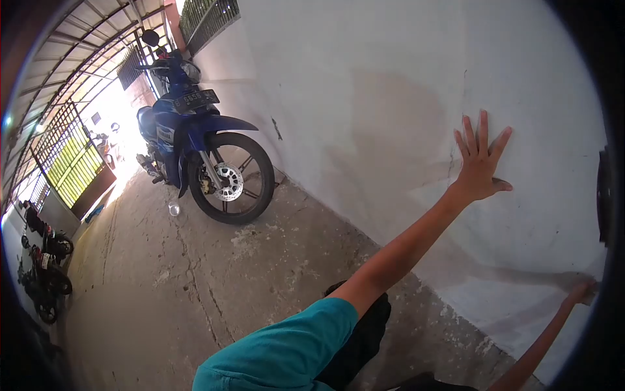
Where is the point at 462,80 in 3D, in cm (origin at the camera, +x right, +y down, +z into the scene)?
(28.2, -21.3, 23.4)

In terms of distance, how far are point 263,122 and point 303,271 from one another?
2.763 ft

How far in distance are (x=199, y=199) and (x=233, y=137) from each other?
43.4 centimetres

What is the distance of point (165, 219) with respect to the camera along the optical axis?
1.337m

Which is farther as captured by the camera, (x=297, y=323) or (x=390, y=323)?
(x=390, y=323)

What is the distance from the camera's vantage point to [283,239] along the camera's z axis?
100.4cm

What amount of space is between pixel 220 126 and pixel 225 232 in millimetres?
618

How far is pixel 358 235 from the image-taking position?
3.064ft

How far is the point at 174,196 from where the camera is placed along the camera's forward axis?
154.6cm

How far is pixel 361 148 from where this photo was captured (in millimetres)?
567

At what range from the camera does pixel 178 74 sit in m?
0.816

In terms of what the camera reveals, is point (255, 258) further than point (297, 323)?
Yes

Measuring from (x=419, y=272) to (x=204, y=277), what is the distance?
108.4 cm

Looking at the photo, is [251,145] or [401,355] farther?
[251,145]

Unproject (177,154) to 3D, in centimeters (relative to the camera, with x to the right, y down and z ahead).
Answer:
(-75.4, -24.4, 96.5)

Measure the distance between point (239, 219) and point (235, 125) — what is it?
541mm

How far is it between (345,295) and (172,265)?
1218 millimetres

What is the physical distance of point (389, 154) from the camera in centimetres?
49.0

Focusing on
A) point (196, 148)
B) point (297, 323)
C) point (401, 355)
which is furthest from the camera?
point (196, 148)

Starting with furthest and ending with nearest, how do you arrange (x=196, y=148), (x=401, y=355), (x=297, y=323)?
(x=196, y=148), (x=401, y=355), (x=297, y=323)

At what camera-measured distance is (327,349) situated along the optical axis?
18.6 cm

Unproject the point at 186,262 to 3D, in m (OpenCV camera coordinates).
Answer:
(-0.742, 0.404, 1.018)

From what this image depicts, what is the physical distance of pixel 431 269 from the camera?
632 mm
